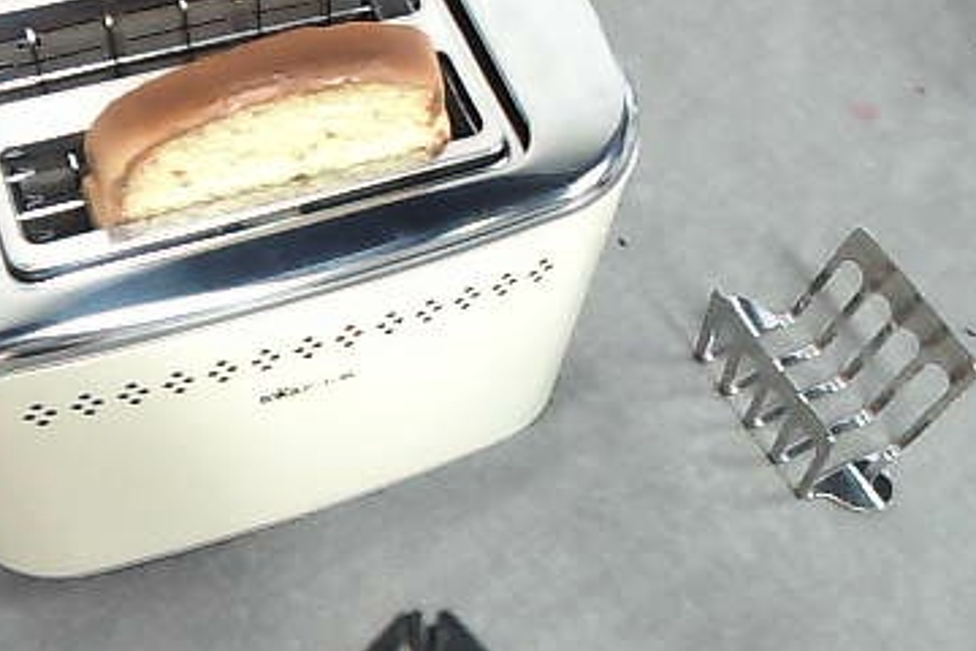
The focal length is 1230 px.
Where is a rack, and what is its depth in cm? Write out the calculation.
Position in the image: (841, 367)
Edge pixels: (760, 438), (912, 283)
Apparent span = √((912 - 760)² + (438 - 283)²) = 217 px
Actual span ≈ 8.9 cm
Depth = focal length · actual span / apparent span = 1230 · 8.9 / 217 = 50.4 cm
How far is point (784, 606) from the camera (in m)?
0.499
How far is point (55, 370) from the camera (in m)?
0.332
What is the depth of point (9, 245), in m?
0.333
